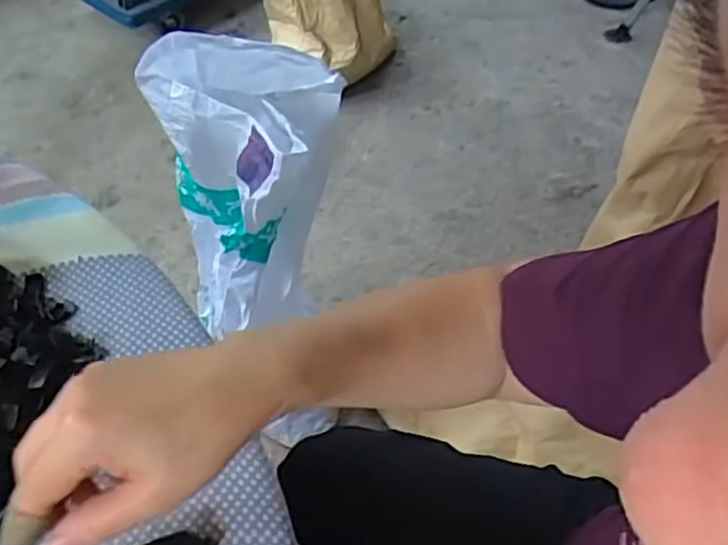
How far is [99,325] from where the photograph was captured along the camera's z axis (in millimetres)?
447

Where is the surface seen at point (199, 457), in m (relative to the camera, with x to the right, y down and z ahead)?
(-0.069, 0.077, 0.290)

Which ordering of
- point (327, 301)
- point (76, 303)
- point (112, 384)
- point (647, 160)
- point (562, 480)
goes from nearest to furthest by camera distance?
point (112, 384) → point (76, 303) → point (562, 480) → point (647, 160) → point (327, 301)

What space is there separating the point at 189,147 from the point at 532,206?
1032 millimetres

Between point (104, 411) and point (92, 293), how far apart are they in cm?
20.5

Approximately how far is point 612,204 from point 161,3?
1713 mm

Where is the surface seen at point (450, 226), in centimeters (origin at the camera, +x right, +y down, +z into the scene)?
(20.1, -10.8, 167.4)

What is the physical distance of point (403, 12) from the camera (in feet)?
8.042

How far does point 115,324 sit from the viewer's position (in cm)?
44.8

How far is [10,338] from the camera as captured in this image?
0.417 m

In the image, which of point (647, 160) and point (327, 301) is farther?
point (327, 301)

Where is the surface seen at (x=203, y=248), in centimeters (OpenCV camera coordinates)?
(-27.4, -4.0, 117.4)

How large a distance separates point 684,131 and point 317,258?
0.785 m

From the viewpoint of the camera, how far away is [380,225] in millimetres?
1663

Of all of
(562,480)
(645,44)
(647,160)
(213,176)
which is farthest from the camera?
(645,44)

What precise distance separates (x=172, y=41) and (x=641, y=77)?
1593mm

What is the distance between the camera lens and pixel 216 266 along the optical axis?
1108mm

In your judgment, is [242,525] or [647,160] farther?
[647,160]

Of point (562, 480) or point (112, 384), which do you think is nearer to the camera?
point (112, 384)

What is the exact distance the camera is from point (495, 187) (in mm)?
1790

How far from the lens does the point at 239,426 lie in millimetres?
295

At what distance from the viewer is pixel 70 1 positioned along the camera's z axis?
2.355 m

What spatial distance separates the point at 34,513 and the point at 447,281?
0.252 meters
